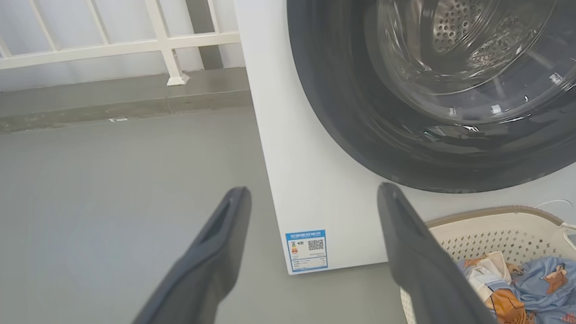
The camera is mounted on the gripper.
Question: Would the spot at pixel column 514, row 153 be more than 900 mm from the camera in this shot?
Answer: nope

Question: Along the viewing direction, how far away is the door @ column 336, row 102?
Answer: approximately 356 mm

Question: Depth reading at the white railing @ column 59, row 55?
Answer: approximately 1054 mm

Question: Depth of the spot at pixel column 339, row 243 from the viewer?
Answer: approximately 530 mm

